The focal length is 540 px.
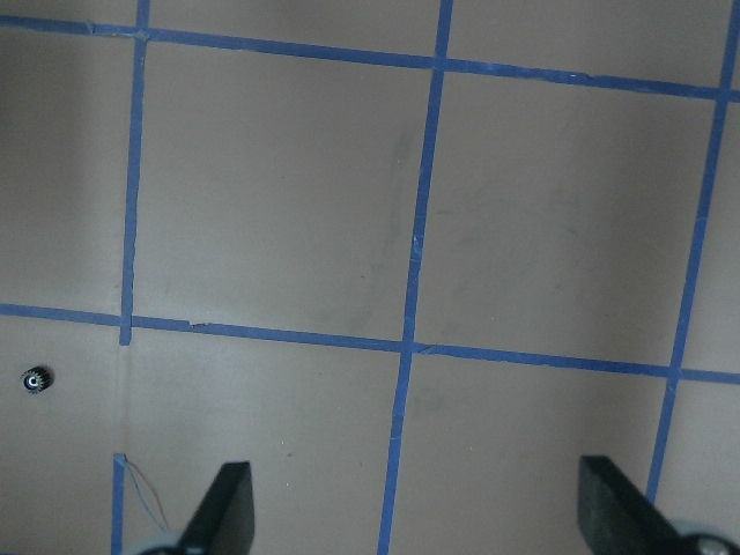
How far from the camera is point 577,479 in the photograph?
1.606 feet

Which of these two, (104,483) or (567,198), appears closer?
(567,198)

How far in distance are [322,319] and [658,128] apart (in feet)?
1.065

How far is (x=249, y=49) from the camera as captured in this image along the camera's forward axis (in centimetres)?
43.6

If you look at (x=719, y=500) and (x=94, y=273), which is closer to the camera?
(x=94, y=273)

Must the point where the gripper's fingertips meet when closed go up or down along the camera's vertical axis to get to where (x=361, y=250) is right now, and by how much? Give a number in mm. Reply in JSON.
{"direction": "up", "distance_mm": 81}

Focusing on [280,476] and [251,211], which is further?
[280,476]

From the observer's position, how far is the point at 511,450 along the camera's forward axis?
0.486 m

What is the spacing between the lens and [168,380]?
47.6cm

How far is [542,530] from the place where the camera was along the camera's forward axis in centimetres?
49.7

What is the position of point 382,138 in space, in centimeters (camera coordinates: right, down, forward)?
(0.8, -11.6, 44.7)

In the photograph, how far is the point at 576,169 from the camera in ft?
1.477

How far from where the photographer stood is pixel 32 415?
1.577 ft

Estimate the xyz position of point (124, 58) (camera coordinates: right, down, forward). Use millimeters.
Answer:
(-202, -179, 437)

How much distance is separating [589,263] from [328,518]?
327 mm

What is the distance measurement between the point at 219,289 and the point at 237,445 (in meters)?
0.143

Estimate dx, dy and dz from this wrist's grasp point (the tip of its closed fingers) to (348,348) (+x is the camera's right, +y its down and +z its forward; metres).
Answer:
(-0.033, 0.005, 0.312)

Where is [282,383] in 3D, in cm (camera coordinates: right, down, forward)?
(-8.0, 9.4, 47.7)

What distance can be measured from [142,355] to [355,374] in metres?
0.188

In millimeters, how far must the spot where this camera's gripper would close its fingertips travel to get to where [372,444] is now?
338

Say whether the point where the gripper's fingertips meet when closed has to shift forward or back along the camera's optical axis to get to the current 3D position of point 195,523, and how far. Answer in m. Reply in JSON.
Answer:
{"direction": "back", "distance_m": 0.046}

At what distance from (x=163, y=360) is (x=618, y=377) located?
1.317 feet

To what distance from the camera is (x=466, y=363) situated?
474mm

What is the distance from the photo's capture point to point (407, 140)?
0.447m

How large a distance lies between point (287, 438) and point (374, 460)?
0.081 meters
